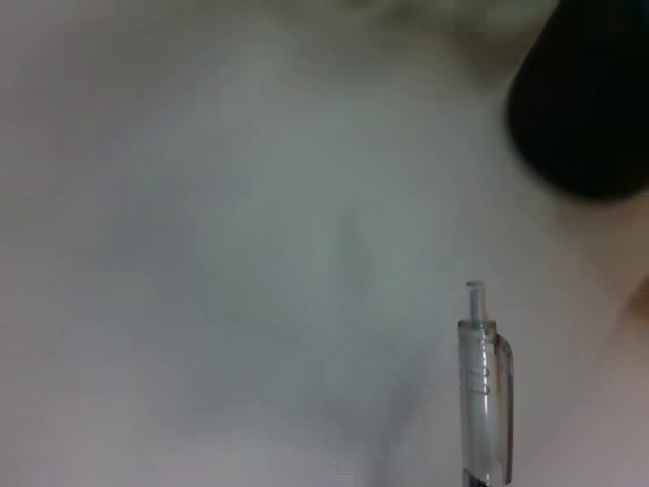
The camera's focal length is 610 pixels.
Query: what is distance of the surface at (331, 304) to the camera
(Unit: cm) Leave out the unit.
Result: 25
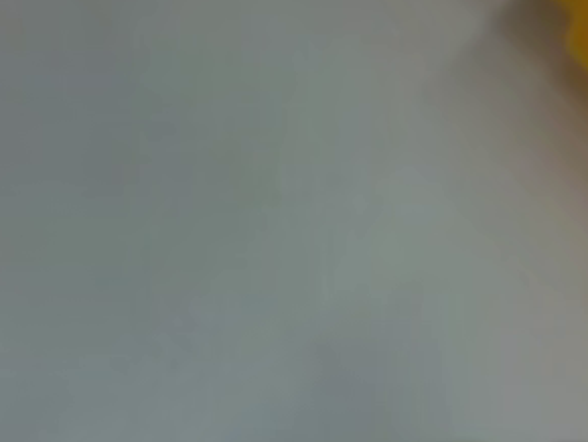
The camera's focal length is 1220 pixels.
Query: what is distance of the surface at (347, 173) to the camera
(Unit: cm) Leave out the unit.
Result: 20
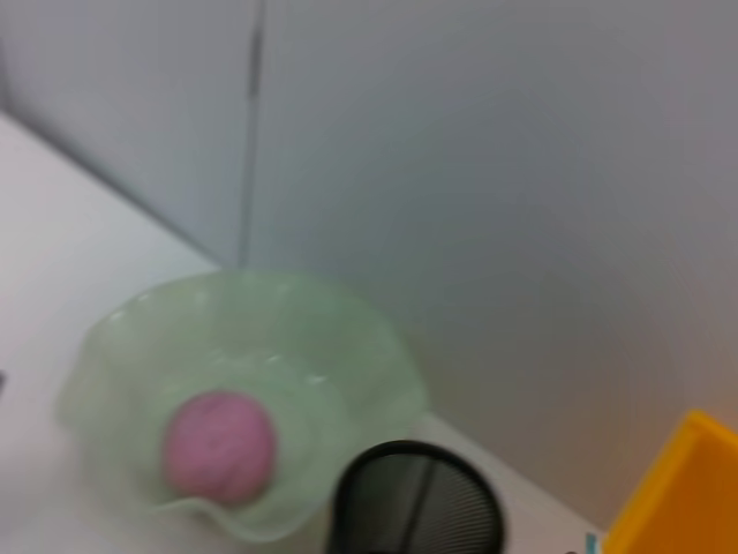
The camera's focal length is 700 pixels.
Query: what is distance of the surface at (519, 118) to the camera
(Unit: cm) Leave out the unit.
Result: 36
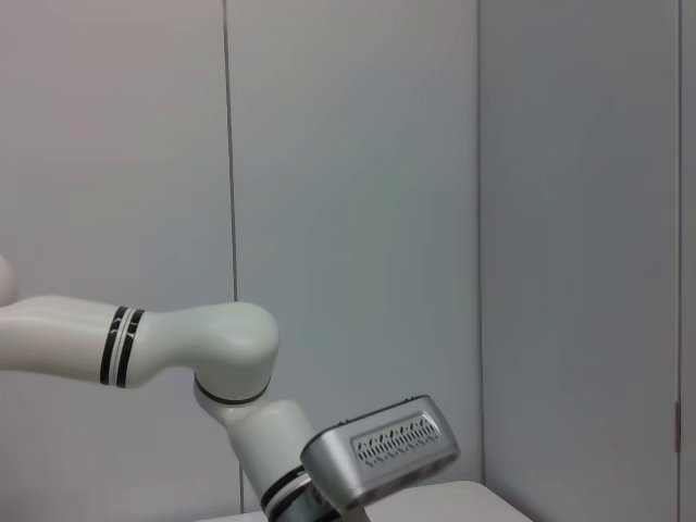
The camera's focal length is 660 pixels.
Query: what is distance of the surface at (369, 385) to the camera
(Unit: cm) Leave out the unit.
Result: 92
